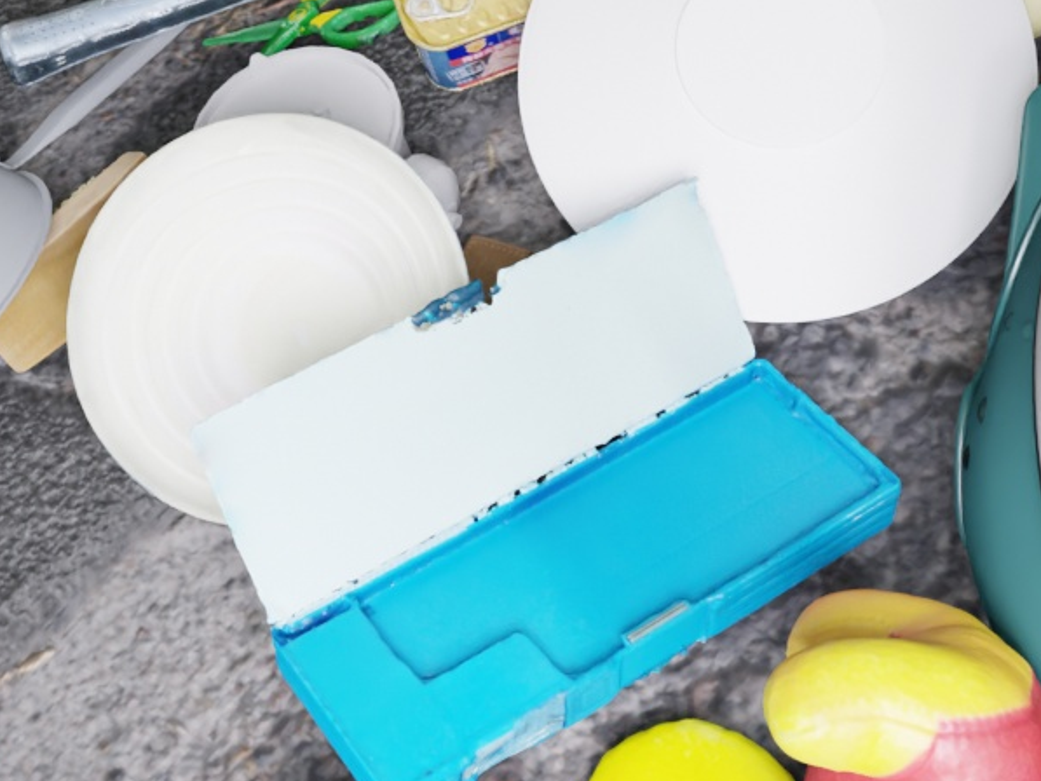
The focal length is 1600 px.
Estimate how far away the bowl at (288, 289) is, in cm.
70.1
